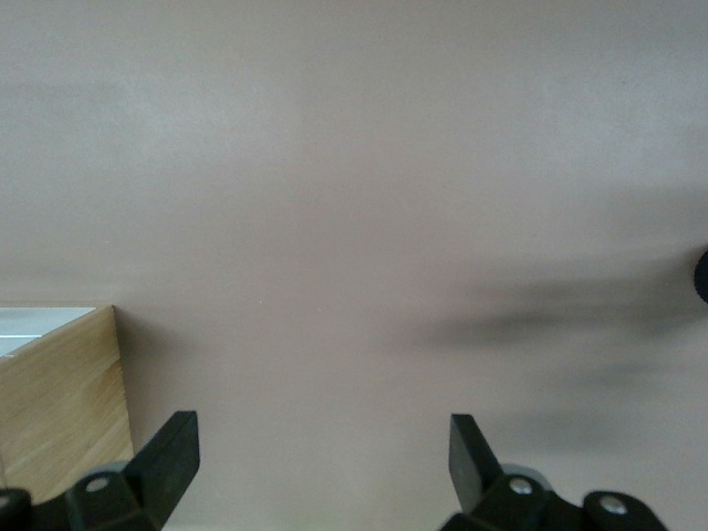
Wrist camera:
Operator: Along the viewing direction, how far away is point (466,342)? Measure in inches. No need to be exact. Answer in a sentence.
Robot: Point (466,342) is at a depth of 22 inches.
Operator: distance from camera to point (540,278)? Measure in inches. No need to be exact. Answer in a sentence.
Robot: The camera is separated from point (540,278) by 21 inches.
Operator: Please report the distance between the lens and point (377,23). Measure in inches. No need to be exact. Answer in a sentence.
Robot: Point (377,23) sits 19 inches from the camera.
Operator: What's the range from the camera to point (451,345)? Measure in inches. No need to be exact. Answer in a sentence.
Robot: By my estimate, point (451,345) is 22 inches from the camera.
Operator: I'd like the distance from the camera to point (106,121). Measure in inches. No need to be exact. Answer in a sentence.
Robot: Looking through the camera, point (106,121) is about 20 inches away.
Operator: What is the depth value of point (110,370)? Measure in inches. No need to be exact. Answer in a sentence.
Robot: Point (110,370) sits 21 inches from the camera.
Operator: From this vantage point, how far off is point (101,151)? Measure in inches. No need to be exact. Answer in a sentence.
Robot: Seen from the camera, point (101,151) lies at a depth of 20 inches.
